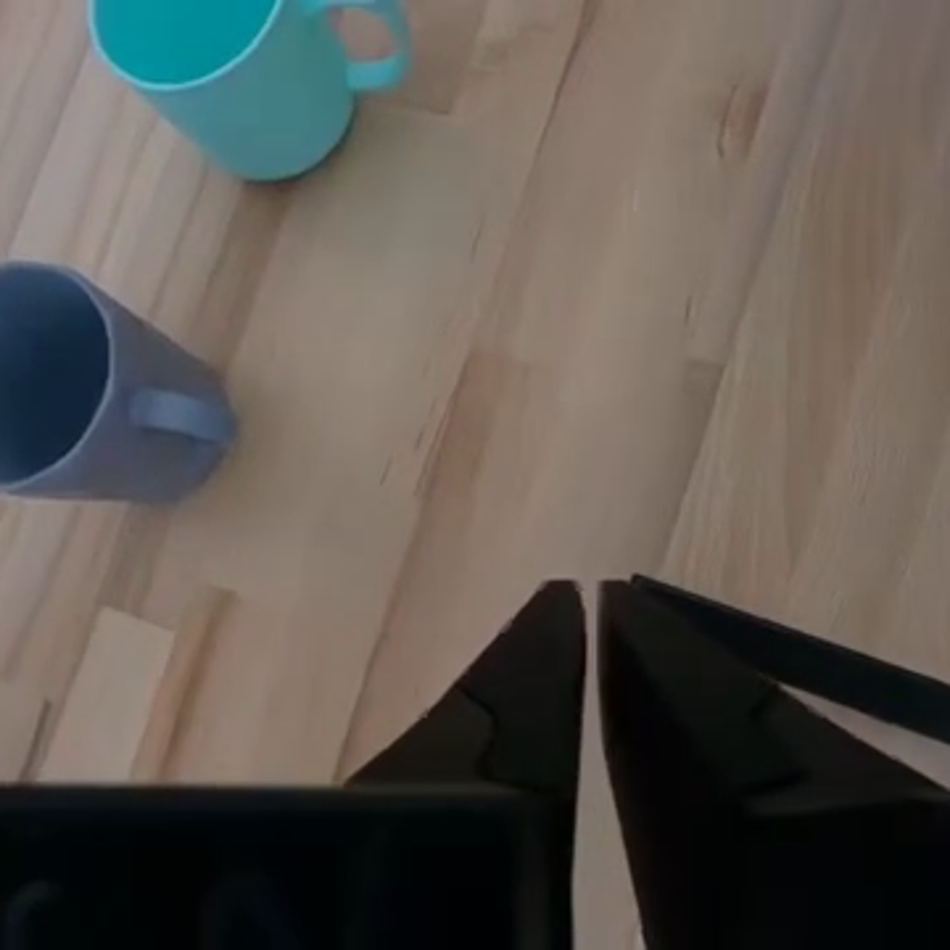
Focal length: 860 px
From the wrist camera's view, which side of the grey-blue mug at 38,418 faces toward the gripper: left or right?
right
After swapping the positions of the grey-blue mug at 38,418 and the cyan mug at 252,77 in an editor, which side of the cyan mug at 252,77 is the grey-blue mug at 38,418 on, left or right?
right
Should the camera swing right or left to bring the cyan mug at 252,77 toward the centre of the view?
left
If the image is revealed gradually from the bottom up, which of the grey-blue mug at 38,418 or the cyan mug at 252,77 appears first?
the grey-blue mug
